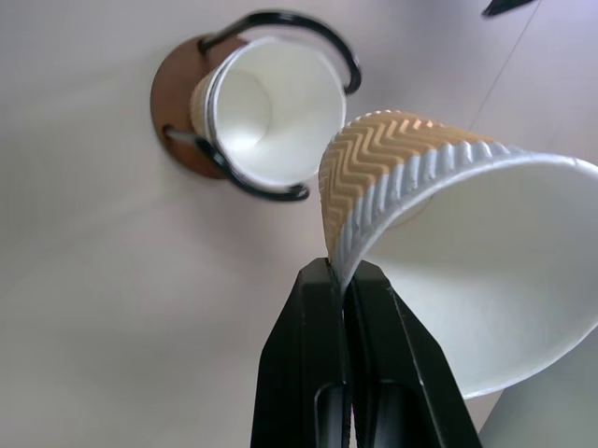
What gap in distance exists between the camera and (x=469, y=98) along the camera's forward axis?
1.384ft

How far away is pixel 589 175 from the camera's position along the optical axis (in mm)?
73

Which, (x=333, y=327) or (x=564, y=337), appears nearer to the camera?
(x=333, y=327)

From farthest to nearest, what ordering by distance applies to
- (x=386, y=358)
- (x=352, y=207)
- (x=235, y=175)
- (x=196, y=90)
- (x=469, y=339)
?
(x=196, y=90)
(x=235, y=175)
(x=469, y=339)
(x=352, y=207)
(x=386, y=358)

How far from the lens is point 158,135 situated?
0.276 meters

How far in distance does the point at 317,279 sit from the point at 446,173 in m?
0.033

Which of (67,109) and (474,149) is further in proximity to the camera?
(67,109)

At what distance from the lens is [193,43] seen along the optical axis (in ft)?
0.861

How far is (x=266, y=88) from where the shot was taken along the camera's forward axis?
0.284 metres

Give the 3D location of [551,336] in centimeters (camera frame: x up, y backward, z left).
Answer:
(-3.1, -10.1, -7.1)

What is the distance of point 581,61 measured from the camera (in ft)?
1.624

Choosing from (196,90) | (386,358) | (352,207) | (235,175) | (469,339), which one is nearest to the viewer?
(386,358)

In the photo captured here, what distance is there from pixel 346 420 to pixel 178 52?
10.59 inches

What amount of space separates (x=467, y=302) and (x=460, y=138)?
6.1 cm

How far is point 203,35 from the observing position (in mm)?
264

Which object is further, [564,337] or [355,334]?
[564,337]

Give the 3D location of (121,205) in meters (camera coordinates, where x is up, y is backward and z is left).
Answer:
(0.014, -0.280, 0.132)

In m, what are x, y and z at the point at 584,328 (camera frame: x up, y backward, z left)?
(-0.027, -0.095, -0.076)

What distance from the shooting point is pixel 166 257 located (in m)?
0.310

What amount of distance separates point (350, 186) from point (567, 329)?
72 millimetres

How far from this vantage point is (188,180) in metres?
0.301
